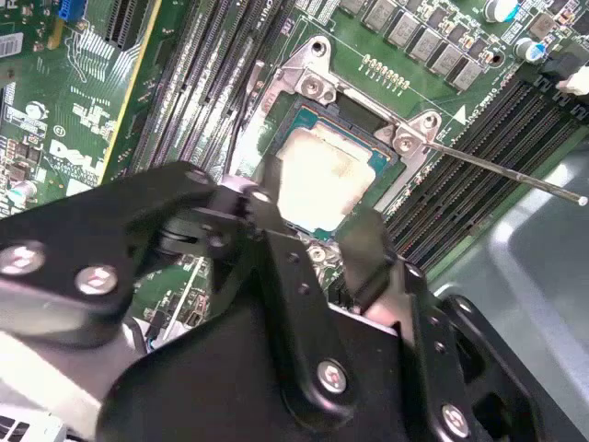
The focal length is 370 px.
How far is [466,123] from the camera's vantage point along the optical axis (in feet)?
0.512

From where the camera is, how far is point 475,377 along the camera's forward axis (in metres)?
0.097

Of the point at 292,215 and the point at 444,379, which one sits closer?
the point at 444,379

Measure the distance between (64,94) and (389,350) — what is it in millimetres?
162

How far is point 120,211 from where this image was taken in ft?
0.261

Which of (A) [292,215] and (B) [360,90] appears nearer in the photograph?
(B) [360,90]

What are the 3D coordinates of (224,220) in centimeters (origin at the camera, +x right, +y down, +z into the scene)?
(-1.9, 0.1, 10.0)

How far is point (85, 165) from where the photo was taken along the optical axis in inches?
6.79

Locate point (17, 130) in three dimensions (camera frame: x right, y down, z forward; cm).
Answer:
(-12.5, -4.0, 16.4)

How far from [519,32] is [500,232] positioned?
0.297 feet

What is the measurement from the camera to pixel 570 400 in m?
0.121

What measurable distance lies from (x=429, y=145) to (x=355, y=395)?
0.395ft

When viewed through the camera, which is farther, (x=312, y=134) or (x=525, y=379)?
(x=312, y=134)

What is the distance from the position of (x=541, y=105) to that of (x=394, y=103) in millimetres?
60

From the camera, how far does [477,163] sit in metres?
0.156

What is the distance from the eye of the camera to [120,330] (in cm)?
6.5

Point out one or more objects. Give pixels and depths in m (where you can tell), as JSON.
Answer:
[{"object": "thin metal lever", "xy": [505, 171]}, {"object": "cpu", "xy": [322, 180], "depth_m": 0.164}]

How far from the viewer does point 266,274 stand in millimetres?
82
